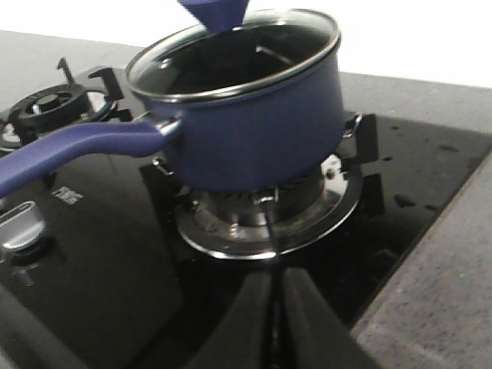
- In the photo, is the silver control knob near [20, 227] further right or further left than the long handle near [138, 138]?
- left
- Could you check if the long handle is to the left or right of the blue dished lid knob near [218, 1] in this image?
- left
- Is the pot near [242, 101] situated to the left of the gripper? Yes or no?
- yes
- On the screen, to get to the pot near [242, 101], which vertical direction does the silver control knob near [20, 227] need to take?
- up
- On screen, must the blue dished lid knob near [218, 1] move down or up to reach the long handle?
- down
